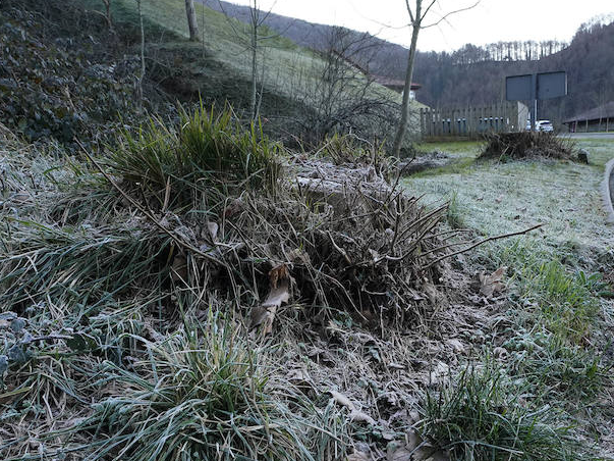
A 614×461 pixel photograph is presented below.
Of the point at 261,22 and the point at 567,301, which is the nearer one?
the point at 567,301

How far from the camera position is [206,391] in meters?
2.13

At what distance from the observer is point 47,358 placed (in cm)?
247

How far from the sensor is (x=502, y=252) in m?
4.52

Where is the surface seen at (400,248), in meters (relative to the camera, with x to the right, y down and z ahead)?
(0.54, 0.10, 3.35)

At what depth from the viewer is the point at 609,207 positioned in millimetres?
7403

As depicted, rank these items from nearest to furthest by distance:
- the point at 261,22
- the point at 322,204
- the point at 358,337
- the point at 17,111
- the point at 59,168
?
1. the point at 358,337
2. the point at 322,204
3. the point at 59,168
4. the point at 17,111
5. the point at 261,22

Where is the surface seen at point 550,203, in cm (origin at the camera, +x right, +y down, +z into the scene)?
(316, -35, 746)

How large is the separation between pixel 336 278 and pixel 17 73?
13.6 ft

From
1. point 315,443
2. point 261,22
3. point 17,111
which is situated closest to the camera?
point 315,443

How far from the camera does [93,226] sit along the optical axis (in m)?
3.33

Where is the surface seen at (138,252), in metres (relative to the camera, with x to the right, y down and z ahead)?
(-0.77, 0.11, 3.05)

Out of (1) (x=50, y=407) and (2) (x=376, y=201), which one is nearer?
(1) (x=50, y=407)

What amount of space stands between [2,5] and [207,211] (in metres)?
10.6

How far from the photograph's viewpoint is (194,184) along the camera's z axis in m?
3.31

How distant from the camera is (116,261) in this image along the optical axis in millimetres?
3062

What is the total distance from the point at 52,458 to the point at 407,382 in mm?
1369

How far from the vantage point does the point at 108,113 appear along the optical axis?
6.86 m

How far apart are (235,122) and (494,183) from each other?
6.24m

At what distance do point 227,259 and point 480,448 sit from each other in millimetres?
1481

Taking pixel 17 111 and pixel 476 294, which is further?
pixel 17 111

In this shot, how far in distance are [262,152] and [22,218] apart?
4.12 ft

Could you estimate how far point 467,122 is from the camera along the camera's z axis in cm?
2217
